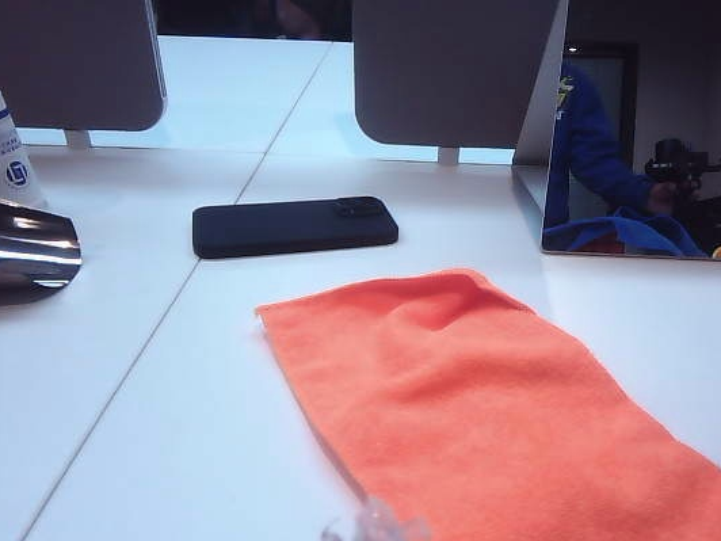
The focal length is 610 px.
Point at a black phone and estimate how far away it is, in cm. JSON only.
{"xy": [294, 227], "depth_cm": 50.0}
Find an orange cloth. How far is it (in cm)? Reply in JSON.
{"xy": [586, 532], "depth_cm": 24.8}
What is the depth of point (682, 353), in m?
0.386
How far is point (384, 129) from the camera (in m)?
0.653
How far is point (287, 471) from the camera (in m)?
0.291
